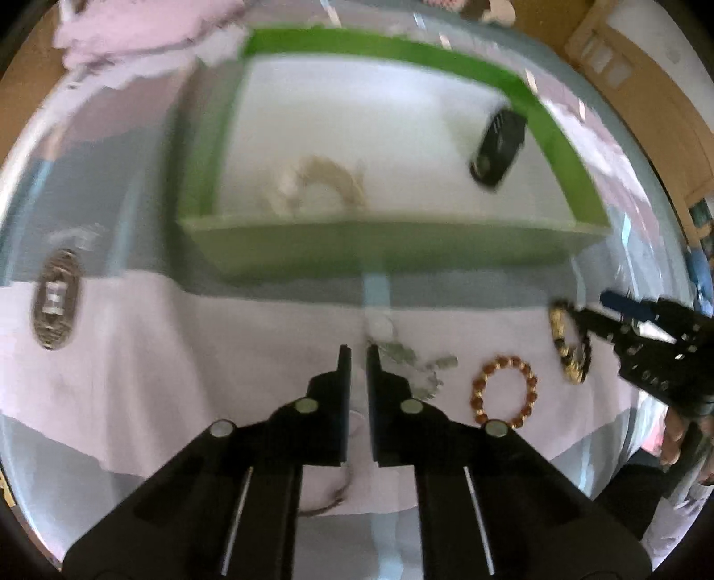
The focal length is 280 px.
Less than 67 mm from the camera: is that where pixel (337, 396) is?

Nope.

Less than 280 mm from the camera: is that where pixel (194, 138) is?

Yep.

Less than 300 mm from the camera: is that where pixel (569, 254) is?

Yep.

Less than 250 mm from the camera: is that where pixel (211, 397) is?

Yep.

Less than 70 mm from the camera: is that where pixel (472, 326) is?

Nope.

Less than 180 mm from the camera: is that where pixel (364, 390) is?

Yep.

